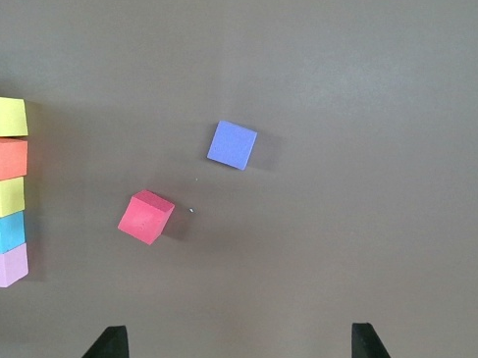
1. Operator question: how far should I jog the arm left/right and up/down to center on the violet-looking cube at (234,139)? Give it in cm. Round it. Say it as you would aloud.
Three centimetres to the left and nine centimetres up
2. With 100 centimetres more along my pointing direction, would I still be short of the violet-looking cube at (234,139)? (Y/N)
N
